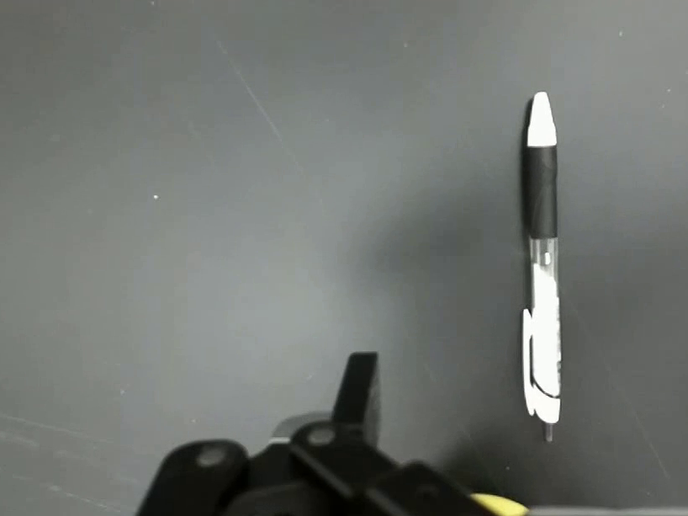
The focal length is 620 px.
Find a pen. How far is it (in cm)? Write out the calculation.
Pixel: (540, 154)
Edges: (541, 92), (541, 420)
Apparent size = 420 - 92 = 328 px
Actual size ≈ 13.3 cm
Depth = focal length * actual size / apparent size = 620 * 13.3 / 328 = 25.1 cm
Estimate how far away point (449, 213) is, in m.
0.248
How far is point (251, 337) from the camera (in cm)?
25.7
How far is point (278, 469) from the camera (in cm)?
11.4
